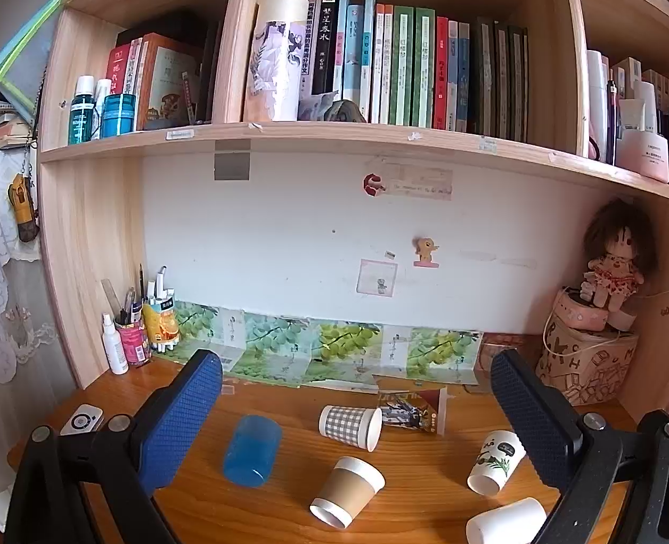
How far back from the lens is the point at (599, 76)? About 0.247 m from the camera.
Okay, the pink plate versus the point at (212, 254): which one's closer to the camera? I can't spot any pink plate.
